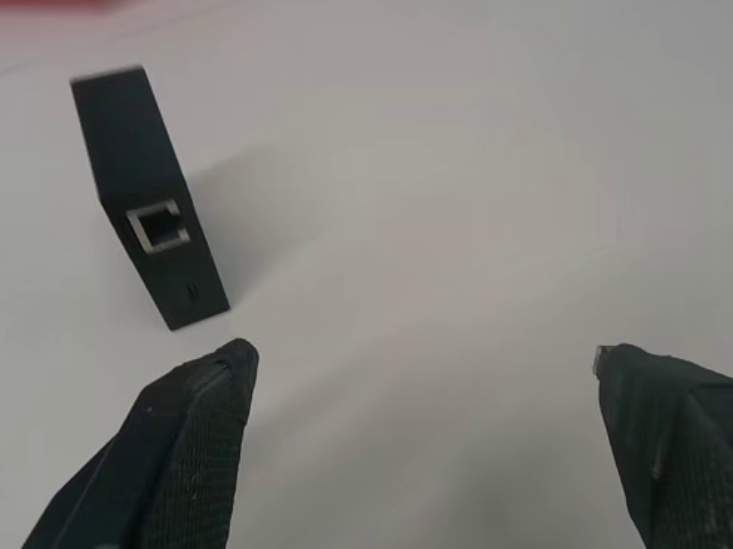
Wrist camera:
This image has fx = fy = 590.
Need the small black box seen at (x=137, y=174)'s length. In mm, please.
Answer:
70 mm
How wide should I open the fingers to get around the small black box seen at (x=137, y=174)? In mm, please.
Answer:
19 mm
